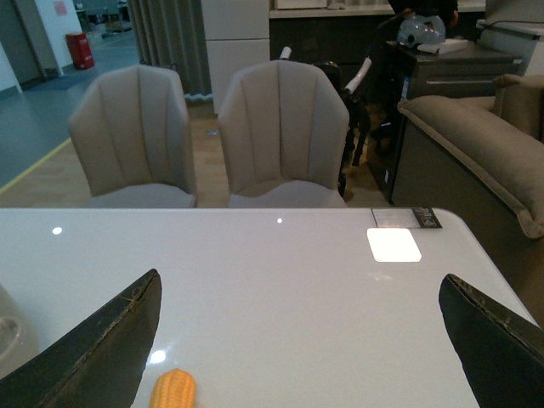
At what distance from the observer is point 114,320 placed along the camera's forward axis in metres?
0.076

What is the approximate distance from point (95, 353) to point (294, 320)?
0.484 m

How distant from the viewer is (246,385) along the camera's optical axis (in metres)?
0.434

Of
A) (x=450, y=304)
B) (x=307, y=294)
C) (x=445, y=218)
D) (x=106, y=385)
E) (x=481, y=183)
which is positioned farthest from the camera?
(x=481, y=183)

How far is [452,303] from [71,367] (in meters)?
0.094

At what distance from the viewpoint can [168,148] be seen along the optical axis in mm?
1258

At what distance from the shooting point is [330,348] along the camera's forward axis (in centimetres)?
48.3

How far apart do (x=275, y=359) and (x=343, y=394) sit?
0.326 feet

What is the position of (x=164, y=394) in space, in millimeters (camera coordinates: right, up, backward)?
(-114, -198, -356)

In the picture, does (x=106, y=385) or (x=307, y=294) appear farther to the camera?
(x=307, y=294)

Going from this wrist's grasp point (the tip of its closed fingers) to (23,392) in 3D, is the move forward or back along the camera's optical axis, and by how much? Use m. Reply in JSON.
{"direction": "back", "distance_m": 0.042}

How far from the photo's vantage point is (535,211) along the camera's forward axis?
90.6cm

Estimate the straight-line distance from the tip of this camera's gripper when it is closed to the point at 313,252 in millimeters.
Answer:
566

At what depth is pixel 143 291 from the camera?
0.286 feet

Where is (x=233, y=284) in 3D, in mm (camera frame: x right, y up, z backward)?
(-68, -134, -592)

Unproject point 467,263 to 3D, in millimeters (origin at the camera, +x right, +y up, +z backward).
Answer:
(365, -105, -629)

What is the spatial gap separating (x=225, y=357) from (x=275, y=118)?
88.6 centimetres

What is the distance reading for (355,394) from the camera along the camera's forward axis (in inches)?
16.76

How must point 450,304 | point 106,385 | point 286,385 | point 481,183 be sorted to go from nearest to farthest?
point 106,385, point 450,304, point 286,385, point 481,183

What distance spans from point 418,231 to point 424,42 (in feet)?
4.626

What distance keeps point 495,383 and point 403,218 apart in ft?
2.321

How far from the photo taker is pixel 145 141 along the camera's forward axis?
1.269 meters

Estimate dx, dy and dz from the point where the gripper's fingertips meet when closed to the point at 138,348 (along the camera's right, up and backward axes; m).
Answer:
(-0.042, -0.013, 0.015)

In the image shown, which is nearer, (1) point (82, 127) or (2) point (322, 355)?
(2) point (322, 355)

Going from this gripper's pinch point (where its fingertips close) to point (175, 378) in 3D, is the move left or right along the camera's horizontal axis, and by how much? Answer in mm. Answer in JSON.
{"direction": "left", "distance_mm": 115}

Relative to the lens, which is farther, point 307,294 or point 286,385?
point 307,294

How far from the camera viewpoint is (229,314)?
1.756 ft
